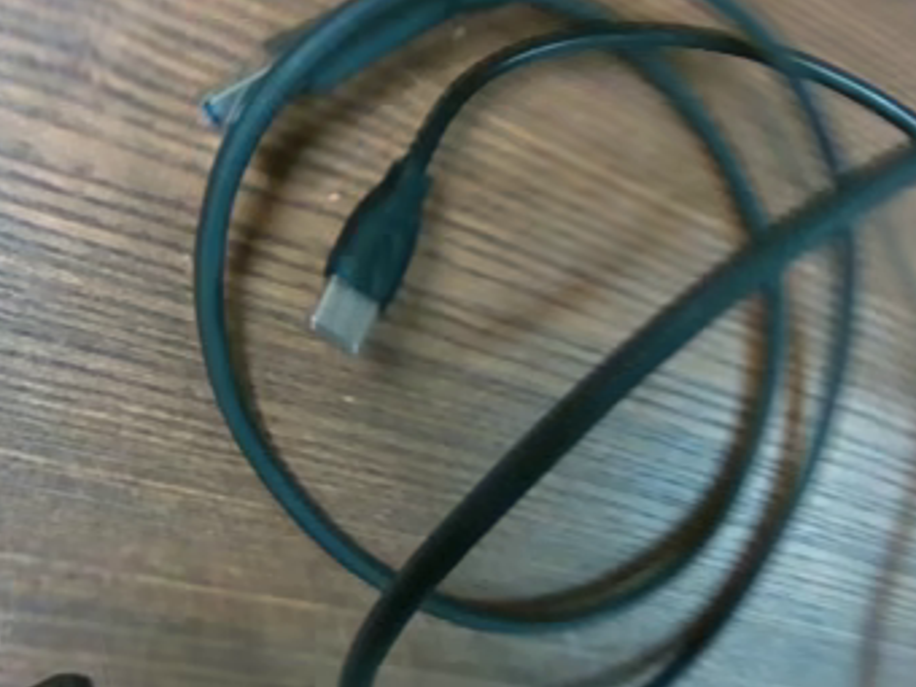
[request] How wide does the small plug at 378,238 measure?
[reply] Approx. 1.1 cm
[request] The length of the small plug at 378,238 is what?
[reply] Approx. 2.9 cm
[request] What's the range from the camera to the small plug at 378,238?
[reply] Approx. 12.6 cm
